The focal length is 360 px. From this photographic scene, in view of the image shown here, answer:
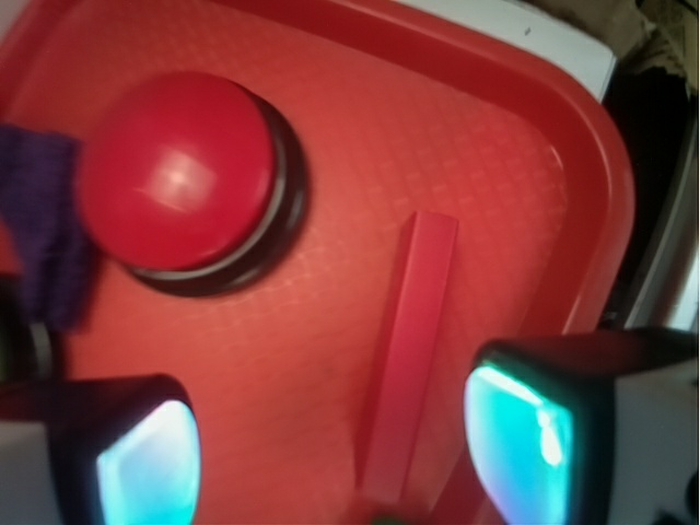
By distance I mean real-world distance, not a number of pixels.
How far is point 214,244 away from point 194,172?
24 mm

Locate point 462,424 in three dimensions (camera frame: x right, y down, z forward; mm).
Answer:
(50, 60, 135)

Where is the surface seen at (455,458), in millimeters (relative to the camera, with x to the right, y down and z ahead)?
(47, 73, 134)

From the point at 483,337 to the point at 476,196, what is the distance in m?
0.06

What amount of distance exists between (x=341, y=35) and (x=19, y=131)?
149 mm

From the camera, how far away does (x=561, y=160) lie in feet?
0.47

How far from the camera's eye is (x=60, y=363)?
0.15 m

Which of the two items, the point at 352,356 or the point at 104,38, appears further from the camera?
the point at 104,38

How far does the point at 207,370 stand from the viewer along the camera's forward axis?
0.14 m

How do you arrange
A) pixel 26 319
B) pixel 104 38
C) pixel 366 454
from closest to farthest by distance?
1. pixel 366 454
2. pixel 26 319
3. pixel 104 38

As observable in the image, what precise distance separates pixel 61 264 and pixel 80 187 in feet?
0.12

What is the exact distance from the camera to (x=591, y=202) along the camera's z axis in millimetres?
131

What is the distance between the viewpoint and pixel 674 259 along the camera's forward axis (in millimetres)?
120

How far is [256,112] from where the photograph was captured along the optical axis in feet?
0.39

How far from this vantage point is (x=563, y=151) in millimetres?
140

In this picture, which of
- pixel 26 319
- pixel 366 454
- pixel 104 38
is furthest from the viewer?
pixel 104 38

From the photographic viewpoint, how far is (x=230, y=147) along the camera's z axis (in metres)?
0.12

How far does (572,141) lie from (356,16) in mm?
100

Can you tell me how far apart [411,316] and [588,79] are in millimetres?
141

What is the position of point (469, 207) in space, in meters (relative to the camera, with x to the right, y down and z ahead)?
(0.055, -0.024, 0.143)

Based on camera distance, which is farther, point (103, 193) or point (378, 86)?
point (378, 86)

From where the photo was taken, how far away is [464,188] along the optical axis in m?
0.14

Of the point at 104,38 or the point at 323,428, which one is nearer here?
the point at 323,428
